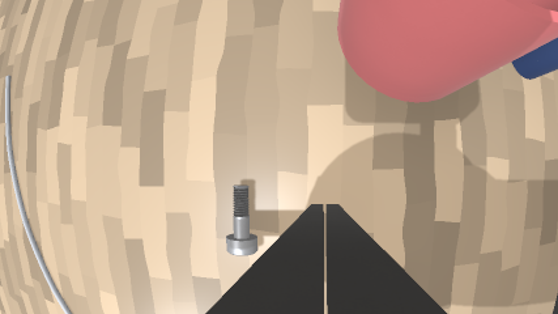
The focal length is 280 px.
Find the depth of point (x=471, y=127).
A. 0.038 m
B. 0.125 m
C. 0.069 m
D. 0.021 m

B

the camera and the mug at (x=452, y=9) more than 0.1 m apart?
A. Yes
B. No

B

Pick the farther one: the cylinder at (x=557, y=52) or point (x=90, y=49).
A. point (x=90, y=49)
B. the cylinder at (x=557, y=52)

A

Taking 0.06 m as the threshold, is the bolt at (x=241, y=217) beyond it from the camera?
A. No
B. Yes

B

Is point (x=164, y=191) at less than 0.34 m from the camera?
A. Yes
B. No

A

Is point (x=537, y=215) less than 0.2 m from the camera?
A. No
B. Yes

B

